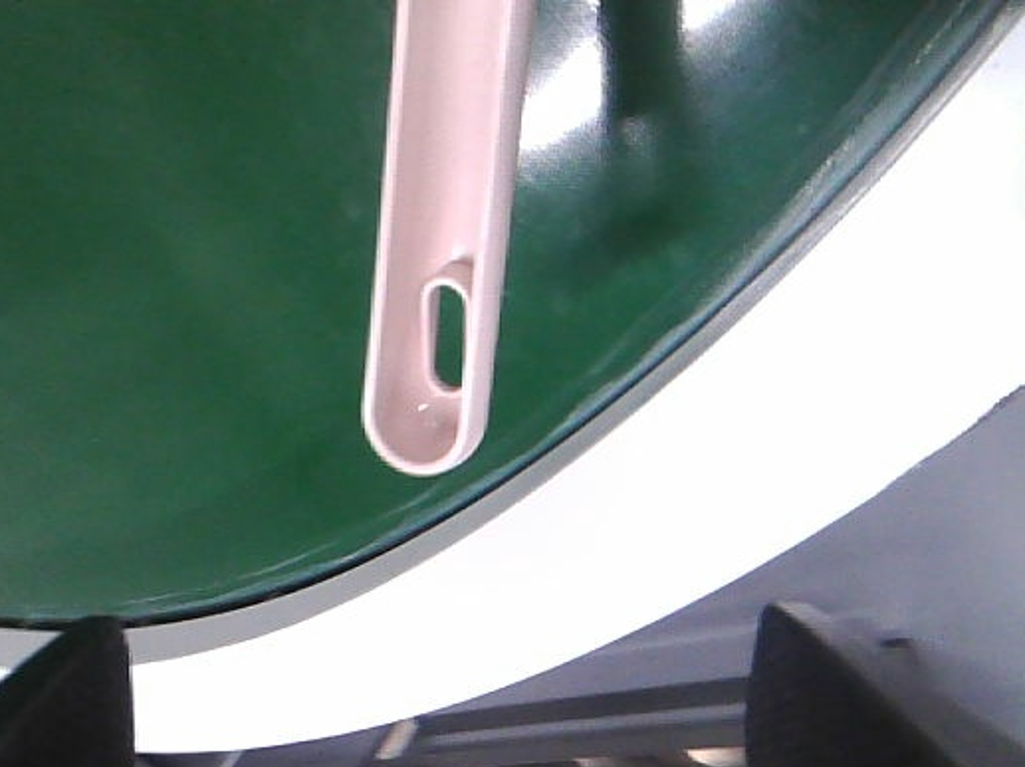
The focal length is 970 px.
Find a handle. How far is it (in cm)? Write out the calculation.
Position in the image: (460, 50)
Edges: (380, 229), (506, 240)
Apparent span = sqrt((506 - 380)**2 + (240 - 229)**2) = 126 px
True span ~ 2.9 cm
Depth = focal length * true span / apparent span = 970 * 2.9 / 126 = 22.3 cm
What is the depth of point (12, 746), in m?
0.086
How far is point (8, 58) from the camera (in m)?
0.367
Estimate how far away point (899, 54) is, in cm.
23.8
